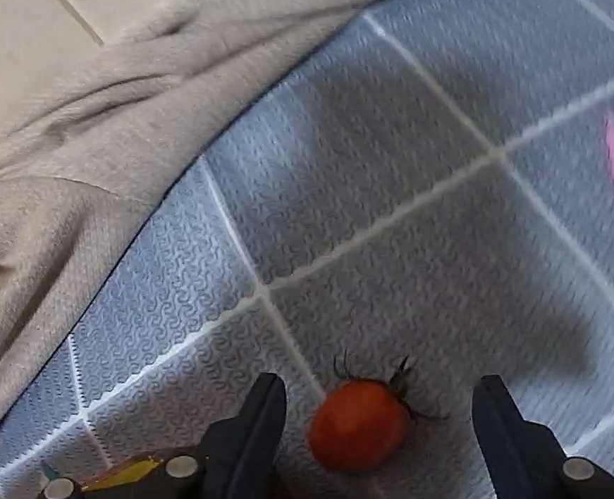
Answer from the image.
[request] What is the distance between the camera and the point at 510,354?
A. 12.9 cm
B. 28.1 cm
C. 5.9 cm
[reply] A. 12.9 cm
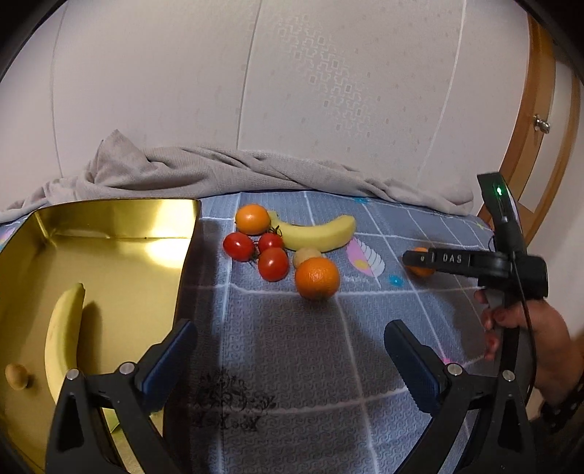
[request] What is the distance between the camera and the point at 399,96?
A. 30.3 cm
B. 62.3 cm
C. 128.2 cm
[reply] A. 30.3 cm
